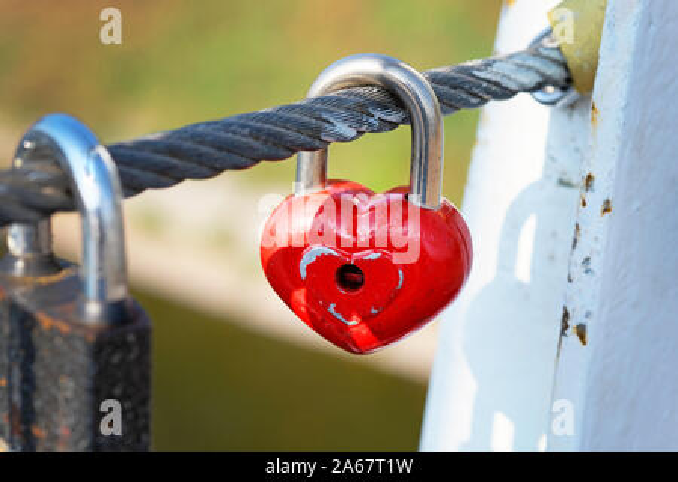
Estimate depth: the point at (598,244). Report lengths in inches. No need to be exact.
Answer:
14 inches
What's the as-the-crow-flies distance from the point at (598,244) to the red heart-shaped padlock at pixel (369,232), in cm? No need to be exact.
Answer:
6 centimeters
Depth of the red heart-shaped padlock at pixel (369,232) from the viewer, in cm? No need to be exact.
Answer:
34 centimeters
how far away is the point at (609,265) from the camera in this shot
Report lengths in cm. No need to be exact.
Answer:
36 centimeters
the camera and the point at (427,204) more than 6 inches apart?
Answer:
yes
